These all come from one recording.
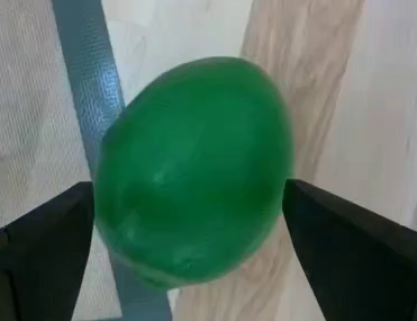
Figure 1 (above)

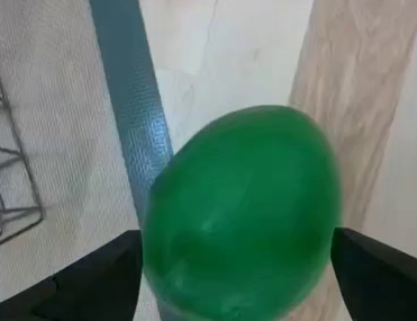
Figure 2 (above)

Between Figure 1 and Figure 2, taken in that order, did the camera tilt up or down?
up
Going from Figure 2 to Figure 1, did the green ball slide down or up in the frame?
up
